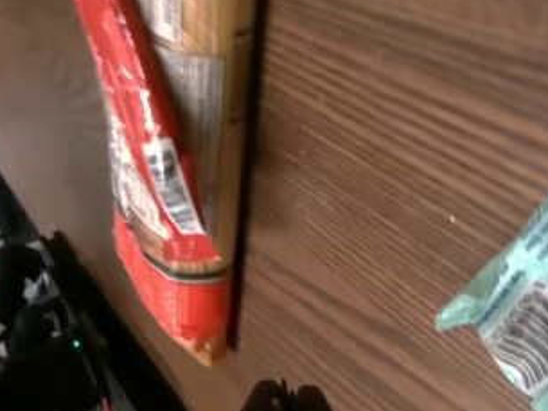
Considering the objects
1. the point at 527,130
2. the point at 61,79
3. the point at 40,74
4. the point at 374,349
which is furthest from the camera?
the point at 40,74

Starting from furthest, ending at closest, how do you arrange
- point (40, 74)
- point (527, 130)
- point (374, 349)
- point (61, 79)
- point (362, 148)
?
point (40, 74)
point (61, 79)
point (374, 349)
point (362, 148)
point (527, 130)

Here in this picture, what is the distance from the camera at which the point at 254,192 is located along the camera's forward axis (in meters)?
0.223

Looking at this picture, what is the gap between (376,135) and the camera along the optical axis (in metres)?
0.157

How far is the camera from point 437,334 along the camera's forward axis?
161 mm

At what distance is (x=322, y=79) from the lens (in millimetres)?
168

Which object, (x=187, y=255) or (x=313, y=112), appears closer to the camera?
(x=313, y=112)

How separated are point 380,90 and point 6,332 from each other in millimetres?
406

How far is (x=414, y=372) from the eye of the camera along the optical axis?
17.5cm

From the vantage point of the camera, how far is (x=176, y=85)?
18.4 centimetres

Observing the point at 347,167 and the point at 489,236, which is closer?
the point at 489,236

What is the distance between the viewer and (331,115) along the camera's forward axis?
17.0 centimetres

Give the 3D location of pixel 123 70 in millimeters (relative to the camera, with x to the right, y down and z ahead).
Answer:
(-47, -43, 186)

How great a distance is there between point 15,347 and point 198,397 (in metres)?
0.166

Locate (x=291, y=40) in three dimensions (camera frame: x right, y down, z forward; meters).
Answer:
(0.006, -0.050, 0.174)

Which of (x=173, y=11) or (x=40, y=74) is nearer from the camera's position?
(x=173, y=11)

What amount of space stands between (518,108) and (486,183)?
2.0 centimetres

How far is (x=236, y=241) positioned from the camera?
0.238 metres

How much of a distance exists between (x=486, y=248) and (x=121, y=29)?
0.406 feet

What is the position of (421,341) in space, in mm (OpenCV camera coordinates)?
(43, 40, 168)

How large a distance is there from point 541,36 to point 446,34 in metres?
0.023

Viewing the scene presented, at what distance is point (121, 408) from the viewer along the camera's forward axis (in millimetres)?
424

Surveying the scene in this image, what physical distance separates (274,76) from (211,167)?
0.039 m
